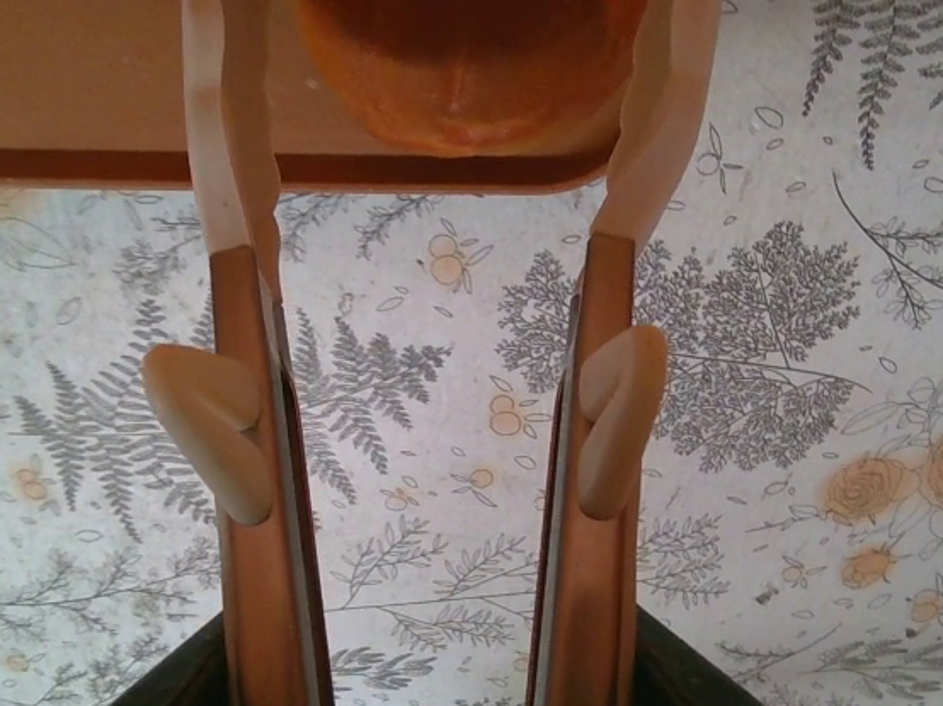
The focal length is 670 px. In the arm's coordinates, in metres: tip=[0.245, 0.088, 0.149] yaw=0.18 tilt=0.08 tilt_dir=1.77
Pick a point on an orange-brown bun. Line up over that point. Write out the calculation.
Orange-brown bun: pixel (463, 62)
Going straight down, the gripper lands at: (423, 350)
Gap right in the image ≈ 0.010 m
Gap up in the image ≈ 0.084 m
Image right, in the arm's axes = (cos(yaw), sin(yaw)) = (cos(0.18), sin(0.18)) = (0.984, 0.179)
Image up, in the arm's axes = (-sin(yaw), cos(yaw)) = (-0.179, 0.984)
Move = gap right * image right + gap up * image up = 0.010 * (0.984, 0.179) + 0.084 * (-0.179, 0.984) = (-0.005, 0.084) m
Goal = tip + move = (0.245, 0.088) + (-0.005, 0.084) = (0.240, 0.172) m
Distance to move = sqrt((-0.005)^2 + 0.084^2) = 0.084 m
Lined up already (within 0.02 m)? 0.084 >= 0.02, so no
